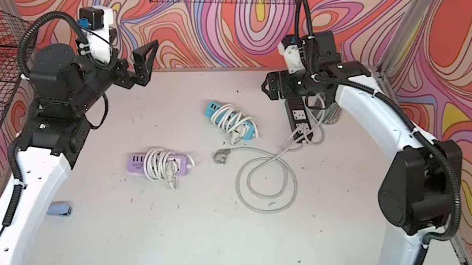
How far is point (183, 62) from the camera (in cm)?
124.4
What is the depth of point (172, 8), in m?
1.09
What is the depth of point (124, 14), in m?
1.10
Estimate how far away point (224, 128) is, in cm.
102.7
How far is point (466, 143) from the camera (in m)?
0.88
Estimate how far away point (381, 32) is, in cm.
116.1
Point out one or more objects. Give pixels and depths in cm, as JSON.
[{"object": "blue power strip with cord", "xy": [240, 128], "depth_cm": 99.6}, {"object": "purple power strip with cord", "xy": [157, 163], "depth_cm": 92.5}]
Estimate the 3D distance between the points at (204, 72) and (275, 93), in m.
0.44
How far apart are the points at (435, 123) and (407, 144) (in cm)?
60.5
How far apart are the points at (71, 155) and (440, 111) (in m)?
0.97
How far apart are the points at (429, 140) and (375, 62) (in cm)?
80.7
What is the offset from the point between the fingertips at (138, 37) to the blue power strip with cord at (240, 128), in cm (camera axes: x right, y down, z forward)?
23.2, 19.2, 31.0
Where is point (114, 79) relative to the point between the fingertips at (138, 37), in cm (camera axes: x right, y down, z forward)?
-3.0, 8.5, -6.2
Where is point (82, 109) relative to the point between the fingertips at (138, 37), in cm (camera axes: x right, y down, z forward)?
-7.0, 13.5, -11.2
